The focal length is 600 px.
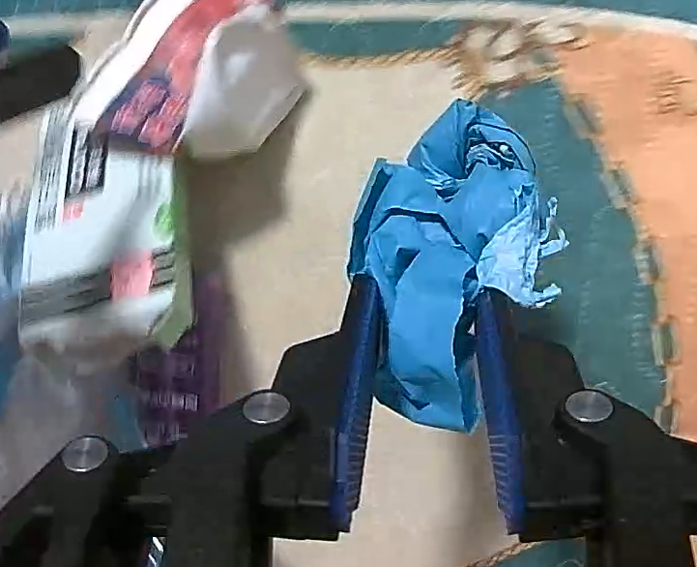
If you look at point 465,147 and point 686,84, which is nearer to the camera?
point 465,147

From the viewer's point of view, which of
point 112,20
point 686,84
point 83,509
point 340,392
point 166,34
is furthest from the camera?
point 112,20

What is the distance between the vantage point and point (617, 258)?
18.9 cm

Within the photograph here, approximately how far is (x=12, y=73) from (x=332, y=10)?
5.35 inches

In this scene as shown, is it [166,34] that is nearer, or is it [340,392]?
[340,392]

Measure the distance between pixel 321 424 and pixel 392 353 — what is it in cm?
3.5

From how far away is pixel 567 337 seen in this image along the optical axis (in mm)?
191

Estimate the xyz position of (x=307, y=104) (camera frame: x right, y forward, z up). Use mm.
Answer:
(-17, 232, 71)

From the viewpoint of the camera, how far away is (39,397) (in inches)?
8.18

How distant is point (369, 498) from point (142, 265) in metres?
0.113

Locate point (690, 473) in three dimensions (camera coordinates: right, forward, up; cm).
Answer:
(4.4, 6.8, -2.8)

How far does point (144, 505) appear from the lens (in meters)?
0.074

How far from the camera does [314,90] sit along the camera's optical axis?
231 mm

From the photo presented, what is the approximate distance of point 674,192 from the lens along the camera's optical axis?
0.605 feet

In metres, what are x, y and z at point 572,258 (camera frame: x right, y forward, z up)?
(0.076, 0.194, 0.007)

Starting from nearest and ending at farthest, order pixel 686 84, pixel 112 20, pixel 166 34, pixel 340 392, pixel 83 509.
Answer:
pixel 83 509, pixel 340 392, pixel 686 84, pixel 166 34, pixel 112 20

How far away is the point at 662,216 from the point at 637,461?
14.5 centimetres

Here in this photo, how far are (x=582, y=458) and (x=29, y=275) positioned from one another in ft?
0.660

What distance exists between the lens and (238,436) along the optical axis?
8.0cm

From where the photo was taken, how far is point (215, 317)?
0.230 meters

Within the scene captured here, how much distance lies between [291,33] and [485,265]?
0.163m

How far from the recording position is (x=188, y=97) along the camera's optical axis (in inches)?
8.20
